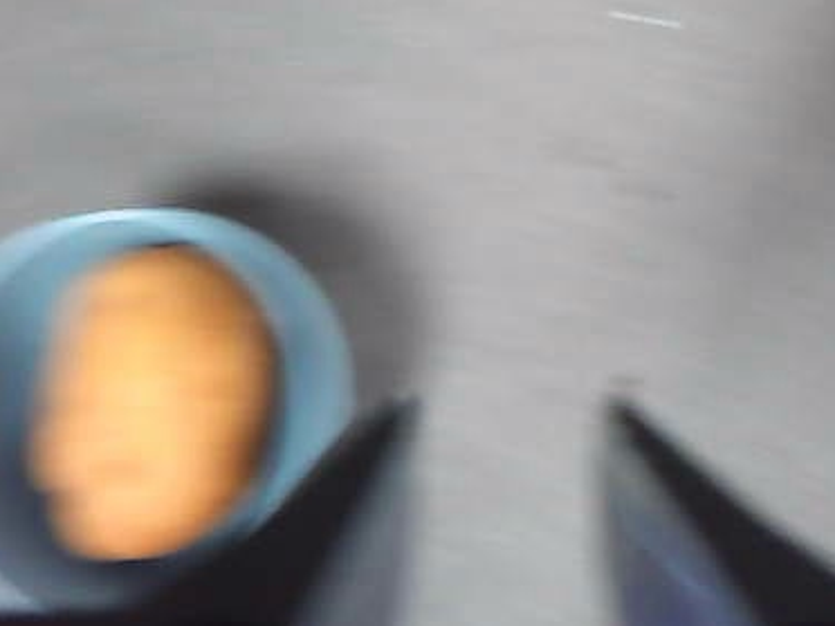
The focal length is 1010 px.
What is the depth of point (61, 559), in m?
0.308
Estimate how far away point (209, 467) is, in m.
0.295
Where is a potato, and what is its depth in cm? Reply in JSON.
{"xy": [158, 371], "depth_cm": 29.0}
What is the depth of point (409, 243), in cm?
35.3
